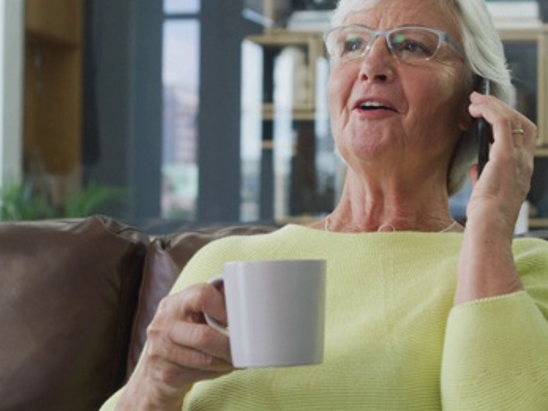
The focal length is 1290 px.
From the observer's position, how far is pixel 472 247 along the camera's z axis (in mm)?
1401

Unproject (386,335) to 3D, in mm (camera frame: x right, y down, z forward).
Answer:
(126, 146, 1448)

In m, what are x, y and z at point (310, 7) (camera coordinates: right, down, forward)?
(0.14, -0.74, 4.85)

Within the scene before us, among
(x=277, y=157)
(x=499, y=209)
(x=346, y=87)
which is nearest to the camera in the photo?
(x=499, y=209)

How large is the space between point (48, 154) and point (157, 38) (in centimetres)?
64

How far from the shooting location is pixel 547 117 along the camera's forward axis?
4674 mm

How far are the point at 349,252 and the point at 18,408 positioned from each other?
0.57m

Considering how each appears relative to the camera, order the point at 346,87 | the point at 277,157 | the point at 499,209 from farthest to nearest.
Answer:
1. the point at 277,157
2. the point at 346,87
3. the point at 499,209

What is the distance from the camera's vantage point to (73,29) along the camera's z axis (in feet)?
16.3

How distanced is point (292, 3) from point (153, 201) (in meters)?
0.90

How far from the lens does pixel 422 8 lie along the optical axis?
1692mm

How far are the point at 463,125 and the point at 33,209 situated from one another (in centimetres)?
349

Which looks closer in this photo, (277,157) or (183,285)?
(183,285)

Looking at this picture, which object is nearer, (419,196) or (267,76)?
(419,196)

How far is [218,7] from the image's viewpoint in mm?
4806

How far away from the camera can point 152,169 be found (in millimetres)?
4828

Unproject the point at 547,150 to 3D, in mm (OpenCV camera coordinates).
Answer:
(998, -200, 4683)

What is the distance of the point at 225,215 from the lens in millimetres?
4752

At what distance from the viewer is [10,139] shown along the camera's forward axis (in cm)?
509

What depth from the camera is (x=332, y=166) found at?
4808 mm

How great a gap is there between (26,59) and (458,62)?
361 centimetres

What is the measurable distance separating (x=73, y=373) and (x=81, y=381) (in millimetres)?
16
